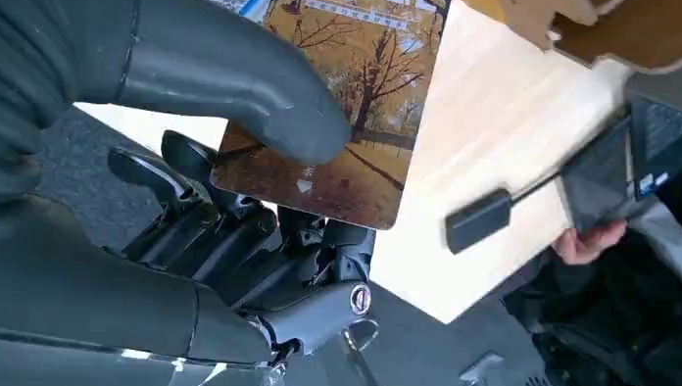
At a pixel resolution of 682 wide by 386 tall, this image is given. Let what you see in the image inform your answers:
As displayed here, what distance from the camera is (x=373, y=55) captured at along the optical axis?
12.8cm

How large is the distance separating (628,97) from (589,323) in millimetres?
459

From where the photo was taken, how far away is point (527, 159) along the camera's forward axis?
42.5cm

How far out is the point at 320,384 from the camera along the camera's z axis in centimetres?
136.6

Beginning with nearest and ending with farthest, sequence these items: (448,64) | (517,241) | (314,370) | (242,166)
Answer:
(242,166), (448,64), (517,241), (314,370)

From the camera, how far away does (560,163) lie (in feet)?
1.480

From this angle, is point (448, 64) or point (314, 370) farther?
point (314, 370)

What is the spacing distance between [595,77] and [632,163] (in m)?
0.157

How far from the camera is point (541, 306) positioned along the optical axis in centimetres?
77.8

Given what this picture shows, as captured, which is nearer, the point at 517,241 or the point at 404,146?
the point at 404,146

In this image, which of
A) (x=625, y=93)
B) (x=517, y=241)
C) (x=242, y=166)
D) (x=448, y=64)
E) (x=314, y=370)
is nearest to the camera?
(x=242, y=166)

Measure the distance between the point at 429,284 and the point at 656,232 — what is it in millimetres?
350

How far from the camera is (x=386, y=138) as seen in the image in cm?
12.6

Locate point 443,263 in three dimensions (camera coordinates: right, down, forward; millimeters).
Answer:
(116, 80, 485)

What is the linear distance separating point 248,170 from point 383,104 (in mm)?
45

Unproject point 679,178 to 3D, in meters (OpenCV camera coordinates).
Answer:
(0.461, -0.019, 0.581)

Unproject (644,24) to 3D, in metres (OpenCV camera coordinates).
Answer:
(0.127, -0.071, 0.179)

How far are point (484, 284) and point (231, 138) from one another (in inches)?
20.22

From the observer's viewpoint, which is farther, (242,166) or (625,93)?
(625,93)

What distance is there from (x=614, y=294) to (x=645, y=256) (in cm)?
7.6

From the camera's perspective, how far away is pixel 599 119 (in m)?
0.429

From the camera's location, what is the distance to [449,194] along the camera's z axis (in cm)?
41.3

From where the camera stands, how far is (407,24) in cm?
12.9
